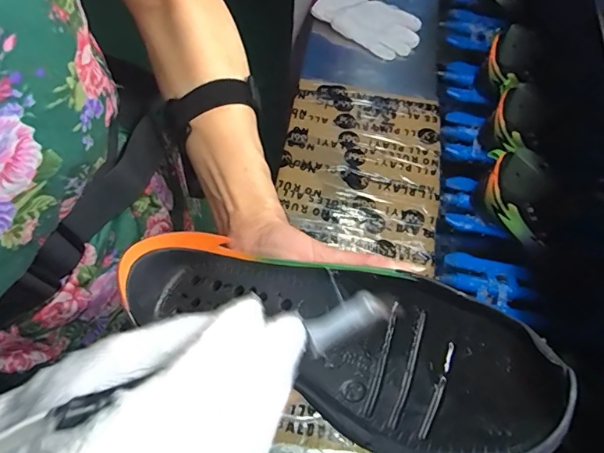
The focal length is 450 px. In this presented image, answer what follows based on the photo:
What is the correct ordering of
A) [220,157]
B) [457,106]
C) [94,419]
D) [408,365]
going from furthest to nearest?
[457,106] > [220,157] > [408,365] > [94,419]

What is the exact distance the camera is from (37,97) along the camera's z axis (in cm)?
19.1

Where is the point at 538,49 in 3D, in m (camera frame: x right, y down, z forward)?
(0.383, -0.287, 0.756)

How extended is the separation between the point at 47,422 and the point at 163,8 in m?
0.30

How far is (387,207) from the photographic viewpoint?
66.5cm

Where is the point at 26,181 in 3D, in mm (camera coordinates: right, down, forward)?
(-127, -21, 203)

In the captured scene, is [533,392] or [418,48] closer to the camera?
[533,392]

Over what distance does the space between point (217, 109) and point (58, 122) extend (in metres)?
0.14

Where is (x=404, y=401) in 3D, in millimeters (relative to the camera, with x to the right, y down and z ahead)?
(51, 88, 223)

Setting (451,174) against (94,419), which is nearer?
(94,419)

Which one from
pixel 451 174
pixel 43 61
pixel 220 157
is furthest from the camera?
pixel 451 174

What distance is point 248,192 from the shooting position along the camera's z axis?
0.32 m

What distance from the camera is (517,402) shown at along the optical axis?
200 millimetres

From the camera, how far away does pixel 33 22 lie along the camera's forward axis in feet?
0.59

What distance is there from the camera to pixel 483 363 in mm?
221

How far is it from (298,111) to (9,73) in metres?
0.59

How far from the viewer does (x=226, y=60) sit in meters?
0.35

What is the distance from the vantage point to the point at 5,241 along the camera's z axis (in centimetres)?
21.4

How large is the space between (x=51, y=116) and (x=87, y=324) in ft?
0.62

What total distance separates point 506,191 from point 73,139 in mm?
581

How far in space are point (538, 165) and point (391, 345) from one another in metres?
0.47

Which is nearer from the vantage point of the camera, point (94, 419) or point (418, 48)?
point (94, 419)

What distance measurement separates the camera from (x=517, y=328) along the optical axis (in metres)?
0.21
